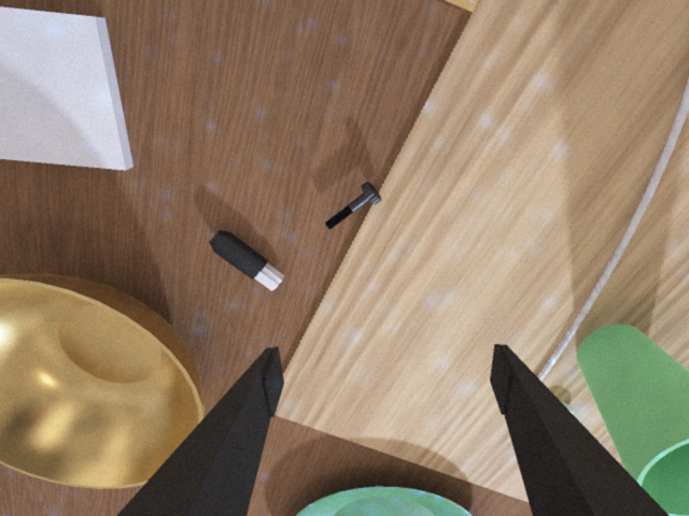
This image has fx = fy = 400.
[INFO] the tile located at [39, 84] z-depth: 23.5 centimeters.
[INFO] Euclidean the surface at [475, 149]–the bolt located at [367, 196]: 7.0 centimeters.
[INFO] lens-to-bowl located at [59, 377] distance: 33.7 centimeters.
